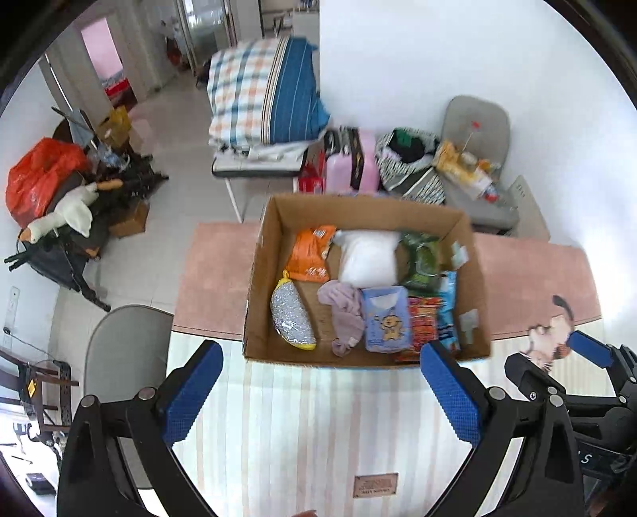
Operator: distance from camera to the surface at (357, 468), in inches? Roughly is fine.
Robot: 11 inches
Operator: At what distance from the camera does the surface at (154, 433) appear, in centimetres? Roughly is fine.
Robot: 5 centimetres
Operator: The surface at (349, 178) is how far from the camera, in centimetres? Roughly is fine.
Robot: 94 centimetres
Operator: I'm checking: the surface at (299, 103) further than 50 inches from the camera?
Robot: No
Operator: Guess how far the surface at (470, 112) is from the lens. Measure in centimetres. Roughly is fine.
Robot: 76 centimetres
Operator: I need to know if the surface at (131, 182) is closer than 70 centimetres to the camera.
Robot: No
